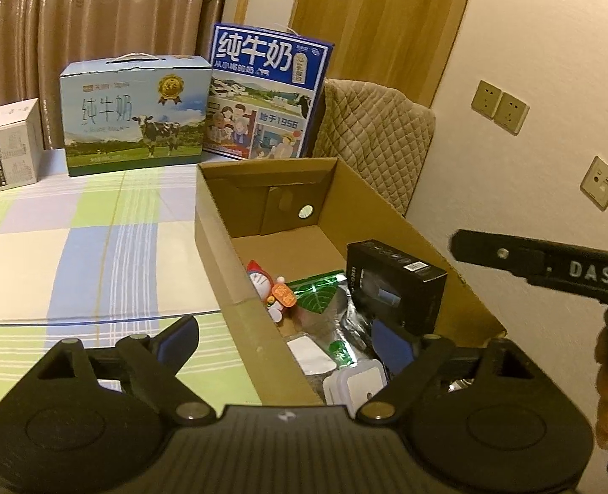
Which sits in front relative to the camera, point [359, 334] or point [532, 125]?
=> point [359, 334]
Say the depth of point [83, 144]. Report lengths in meters. No need to be exact.
=> roughly 0.44m
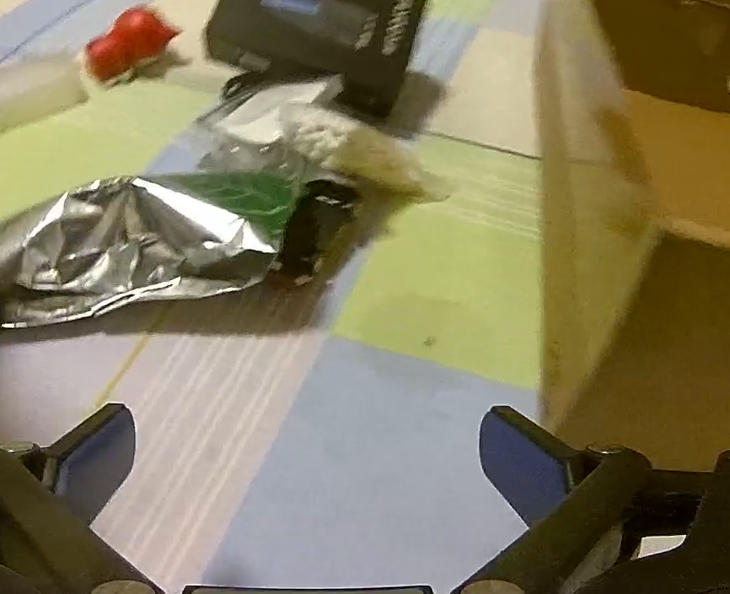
Which sits in front relative to the camera, point [458, 394] or point [716, 49]?
=> point [458, 394]
Say the depth of point [219, 411]. Report lengths in meters. No need to be exact.
=> roughly 0.25m
